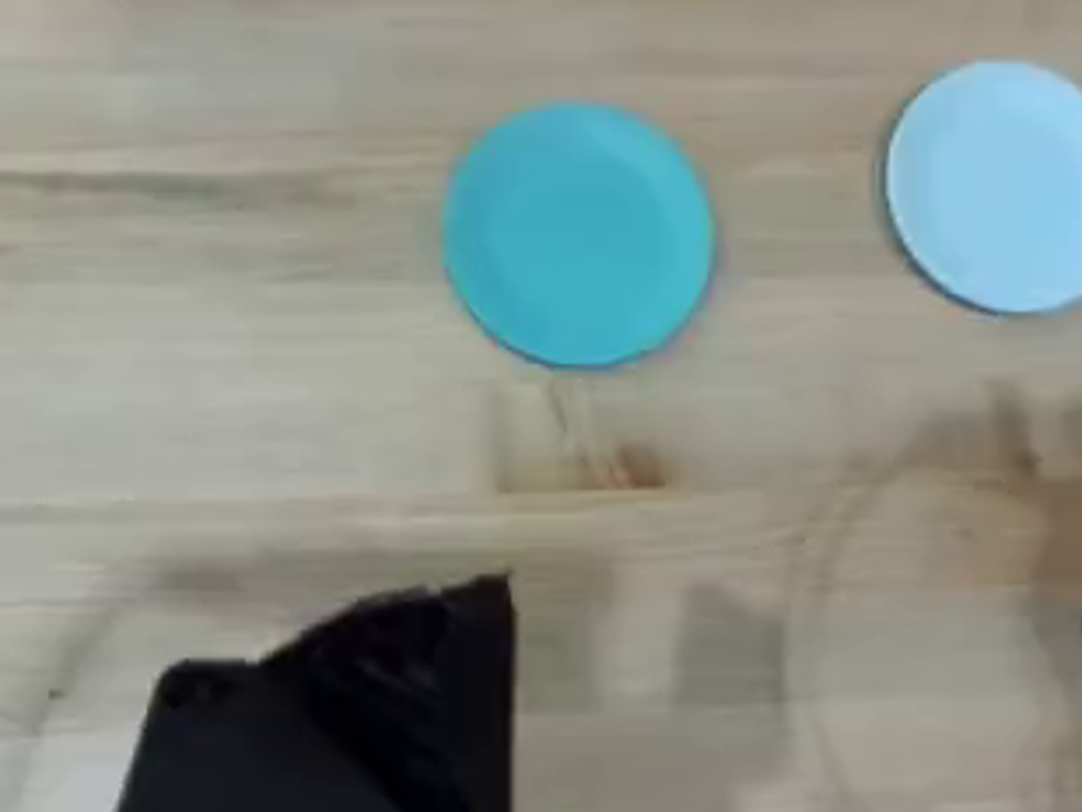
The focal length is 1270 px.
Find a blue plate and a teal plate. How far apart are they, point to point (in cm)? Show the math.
Blue plate: at (1013, 183), depth ≈ 56.5 cm
Teal plate: at (579, 236), depth ≈ 54.1 cm
Offset across the image ≈ 19.6 cm
Depth offset = 56.5 - 54.1 = 2.4 cm
Distance = √(offset across the image² + depth offset²) = √(19.6² + 2.4²) = 19.7 cm
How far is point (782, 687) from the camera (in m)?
0.53
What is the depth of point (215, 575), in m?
0.51
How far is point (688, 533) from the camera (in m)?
0.54
